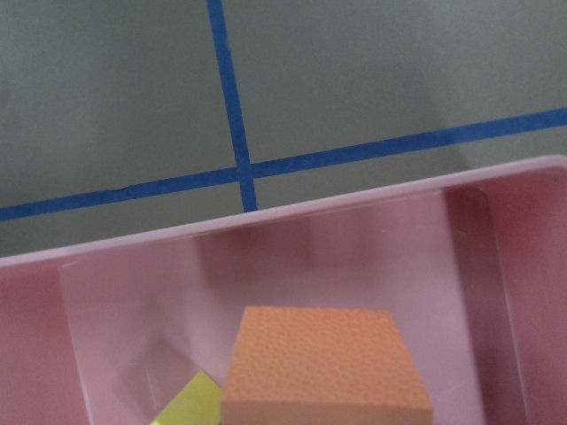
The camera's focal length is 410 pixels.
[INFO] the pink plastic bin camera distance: 24.8 cm
